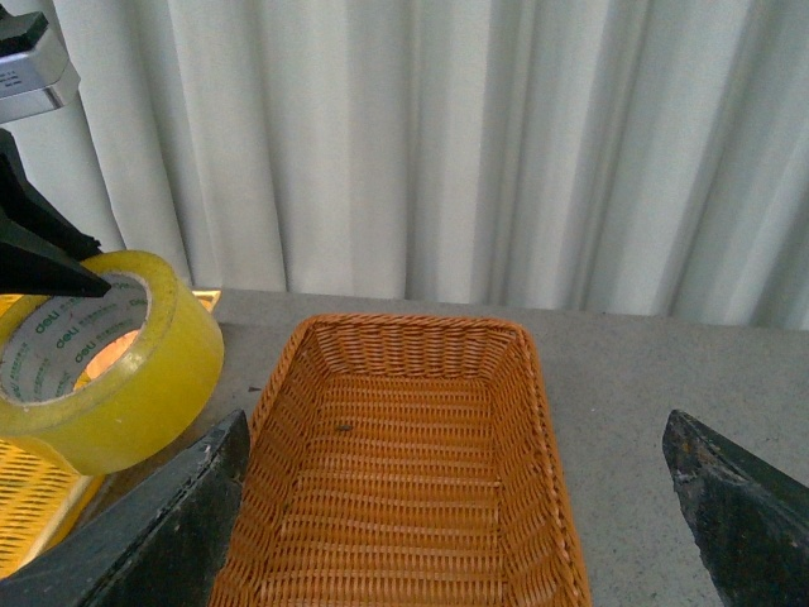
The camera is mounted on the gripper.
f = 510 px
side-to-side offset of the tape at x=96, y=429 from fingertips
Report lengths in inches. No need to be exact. Left by 6 in.
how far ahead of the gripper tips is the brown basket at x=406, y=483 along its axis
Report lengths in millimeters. 212 mm.
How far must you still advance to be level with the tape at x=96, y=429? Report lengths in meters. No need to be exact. 0.09 m.
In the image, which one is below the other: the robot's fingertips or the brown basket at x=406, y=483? The brown basket at x=406, y=483.
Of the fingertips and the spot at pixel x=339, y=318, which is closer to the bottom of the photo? The fingertips.
